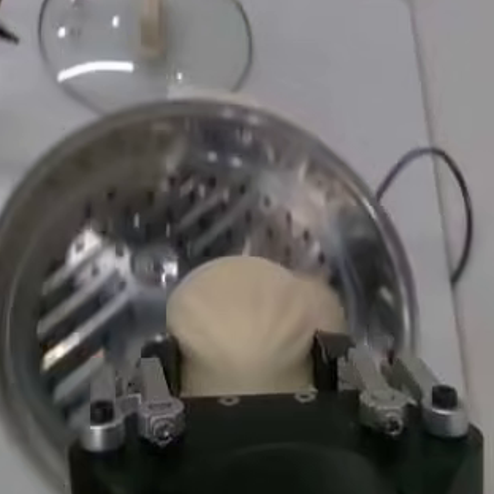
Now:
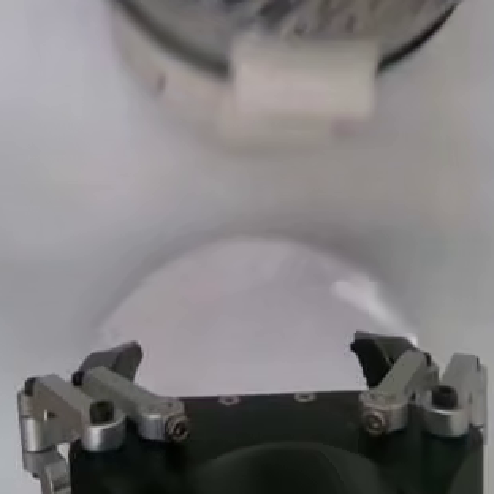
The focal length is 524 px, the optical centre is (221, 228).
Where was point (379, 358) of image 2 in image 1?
on the gripper
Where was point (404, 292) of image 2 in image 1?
out of view
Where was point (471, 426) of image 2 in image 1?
on the gripper
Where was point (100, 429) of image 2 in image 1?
on the gripper
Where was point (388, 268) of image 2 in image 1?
out of view
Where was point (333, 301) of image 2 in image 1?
out of view
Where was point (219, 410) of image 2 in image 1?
on the gripper
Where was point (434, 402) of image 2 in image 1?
on the gripper
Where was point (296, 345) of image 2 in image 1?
out of view
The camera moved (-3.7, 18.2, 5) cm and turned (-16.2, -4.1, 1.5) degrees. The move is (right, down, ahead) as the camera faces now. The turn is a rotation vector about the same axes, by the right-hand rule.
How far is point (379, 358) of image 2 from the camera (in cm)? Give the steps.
Same point in image 1: it moves with the camera, so can't triangulate
Estimated depth: about 19.8 cm
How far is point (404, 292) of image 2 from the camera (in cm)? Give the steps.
Same point in image 1: out of view, so can't triangulate
Estimated depth: about 50.1 cm
